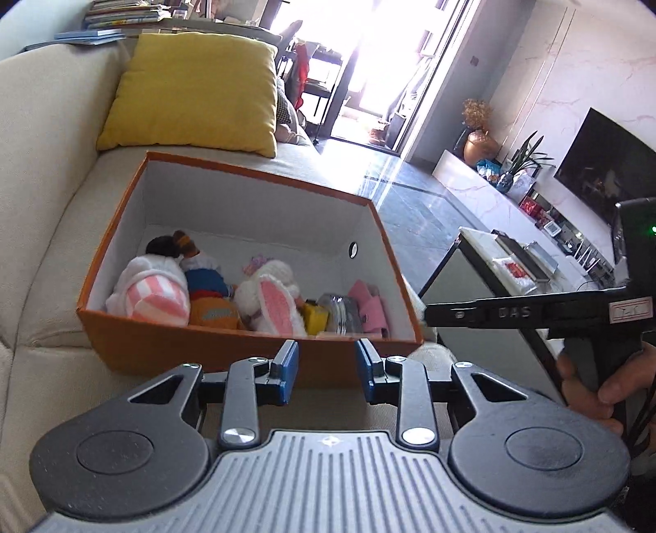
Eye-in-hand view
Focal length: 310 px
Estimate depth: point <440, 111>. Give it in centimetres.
Estimated at 244.3 centimetres.
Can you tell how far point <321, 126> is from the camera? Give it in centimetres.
The depth is 239.1 centimetres.
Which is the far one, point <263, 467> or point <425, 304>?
Point <425, 304> is more distant.
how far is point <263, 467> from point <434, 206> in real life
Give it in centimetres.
Around 232.2 centimetres.
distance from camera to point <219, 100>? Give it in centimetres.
62.5 centimetres.
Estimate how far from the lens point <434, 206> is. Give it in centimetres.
I'd estimate 215.4 centimetres.
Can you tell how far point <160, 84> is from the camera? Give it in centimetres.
I'd estimate 56.6 centimetres.
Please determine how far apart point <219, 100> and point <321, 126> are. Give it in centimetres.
Best guess: 196.8 centimetres.
